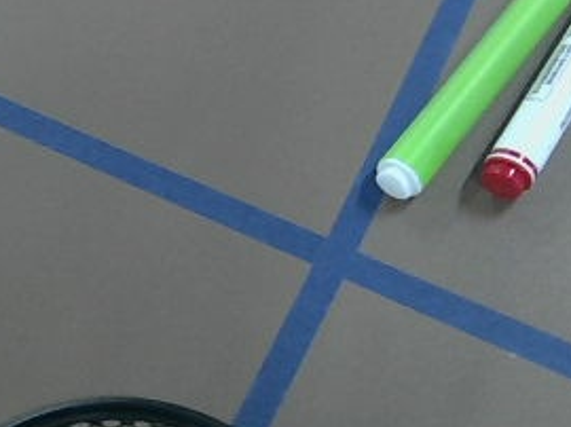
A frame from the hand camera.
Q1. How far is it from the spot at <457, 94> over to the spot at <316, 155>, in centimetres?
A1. 4.7 cm

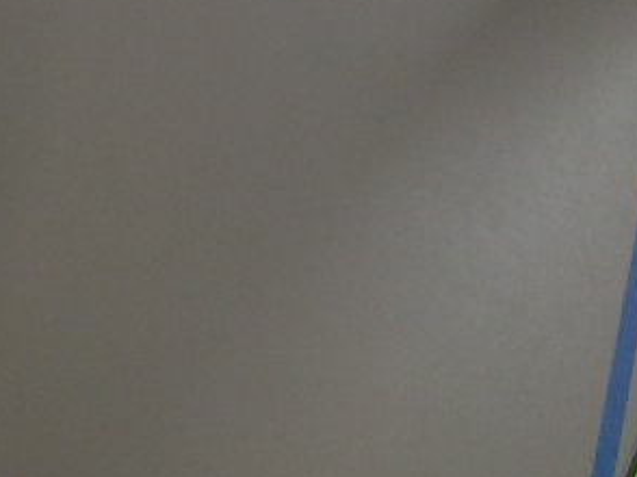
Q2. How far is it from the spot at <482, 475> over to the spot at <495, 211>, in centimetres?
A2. 11.5 cm

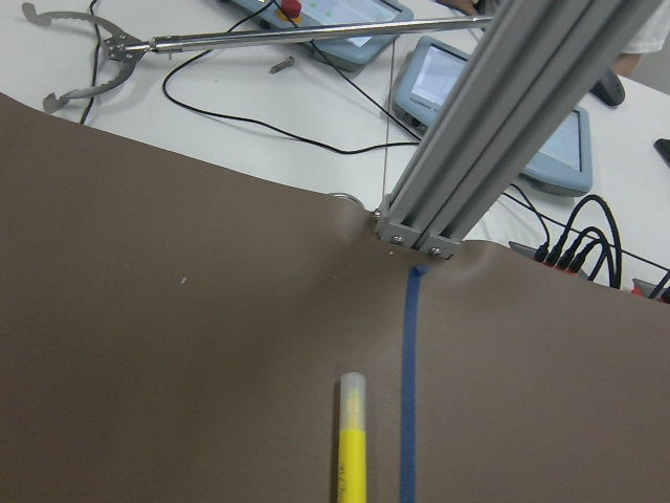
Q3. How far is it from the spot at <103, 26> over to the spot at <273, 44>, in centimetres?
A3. 22.0 cm

